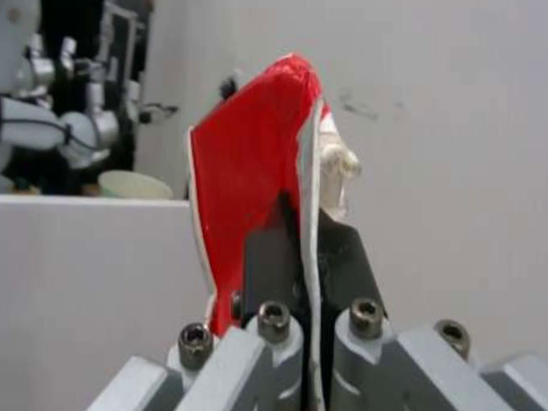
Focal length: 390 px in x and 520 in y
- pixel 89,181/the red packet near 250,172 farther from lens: pixel 89,181
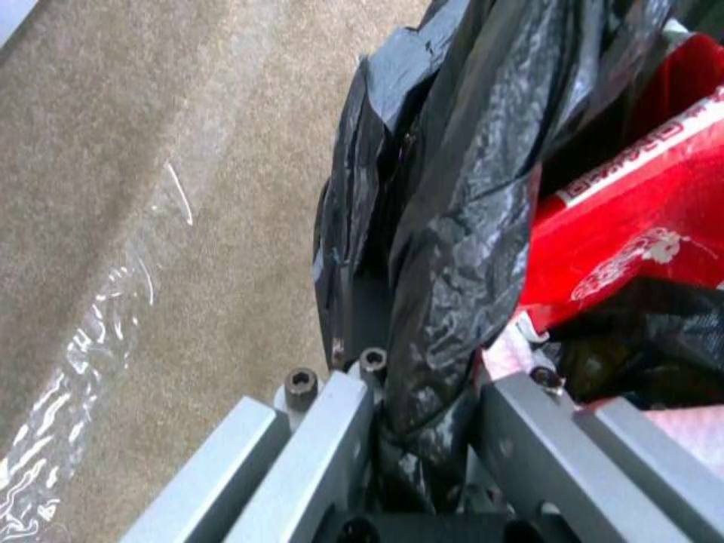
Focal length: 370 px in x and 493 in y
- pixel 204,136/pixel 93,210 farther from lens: pixel 204,136
